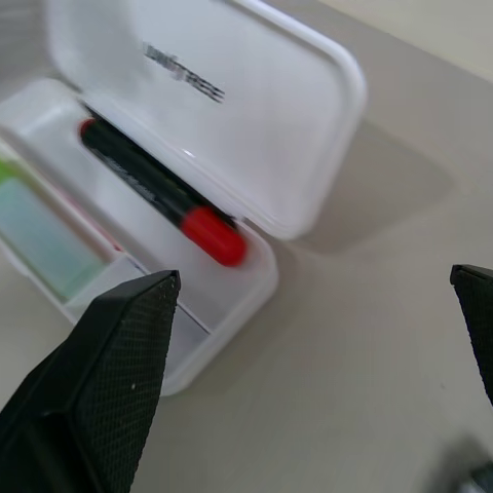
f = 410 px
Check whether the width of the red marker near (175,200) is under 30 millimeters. yes
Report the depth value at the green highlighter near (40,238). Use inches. 8.7 inches
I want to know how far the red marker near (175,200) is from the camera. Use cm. 20.2 centimeters
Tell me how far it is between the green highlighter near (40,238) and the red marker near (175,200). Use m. 0.084 meters
